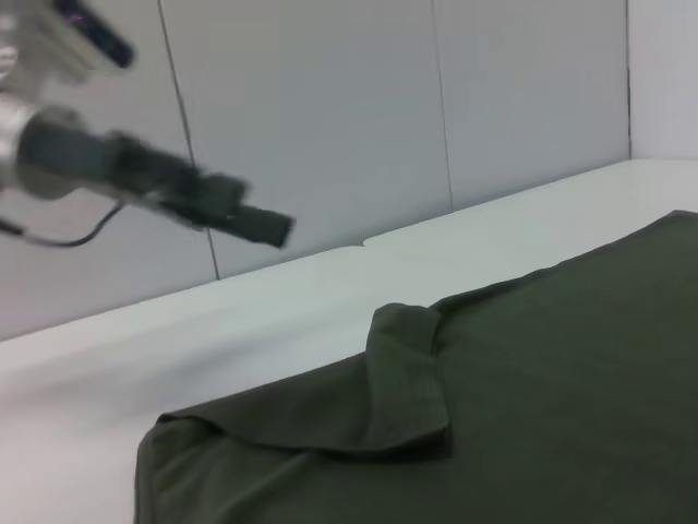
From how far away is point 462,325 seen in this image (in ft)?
1.760

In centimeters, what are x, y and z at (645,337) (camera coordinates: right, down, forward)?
(20.3, 5.2, 46.8)

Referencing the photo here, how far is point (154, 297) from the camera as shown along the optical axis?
79.4 centimetres

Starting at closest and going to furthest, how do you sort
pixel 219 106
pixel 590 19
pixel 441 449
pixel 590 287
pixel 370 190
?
pixel 441 449 < pixel 590 287 < pixel 219 106 < pixel 370 190 < pixel 590 19

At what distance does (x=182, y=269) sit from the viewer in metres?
0.807

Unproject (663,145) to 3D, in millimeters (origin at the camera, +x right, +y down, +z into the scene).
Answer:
(514, -197, 1114)

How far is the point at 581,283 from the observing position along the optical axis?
59.6cm

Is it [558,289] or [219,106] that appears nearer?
[558,289]

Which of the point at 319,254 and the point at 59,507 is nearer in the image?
the point at 59,507

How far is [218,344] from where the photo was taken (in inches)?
24.06

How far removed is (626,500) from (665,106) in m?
0.950

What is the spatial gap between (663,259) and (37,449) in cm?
55.2

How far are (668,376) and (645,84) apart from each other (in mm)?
845

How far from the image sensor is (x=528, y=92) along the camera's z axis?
104.4cm

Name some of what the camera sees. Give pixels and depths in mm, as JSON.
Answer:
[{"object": "cloth", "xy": [406, 382], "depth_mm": 448}, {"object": "grey panelled wall", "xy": [326, 108], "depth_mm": 873}]

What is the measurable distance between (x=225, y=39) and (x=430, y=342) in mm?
484

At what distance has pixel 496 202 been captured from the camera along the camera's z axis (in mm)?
1013

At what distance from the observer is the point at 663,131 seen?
1.106 meters
